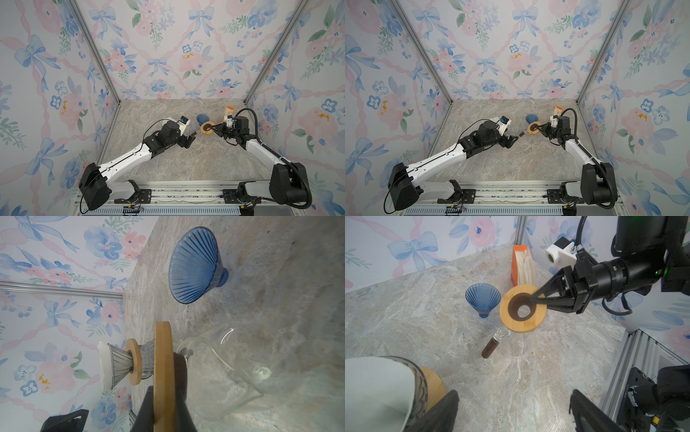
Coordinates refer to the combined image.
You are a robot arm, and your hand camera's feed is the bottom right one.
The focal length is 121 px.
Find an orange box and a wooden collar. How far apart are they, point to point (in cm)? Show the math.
Orange box: pixel (514, 266), depth ≈ 43.9 cm
Wooden collar: pixel (524, 326), depth ≈ 23.8 cm
Difference in the image plane ≈ 20.4 cm
Depth difference = 43.9 - 23.8 = 20.1 cm
Distance = √(difference in the image plane² + depth difference²) = √(20.4² + 20.1²) = 28.6 cm
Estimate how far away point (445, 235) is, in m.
0.448
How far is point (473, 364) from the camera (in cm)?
31.7
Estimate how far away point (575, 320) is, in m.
0.475
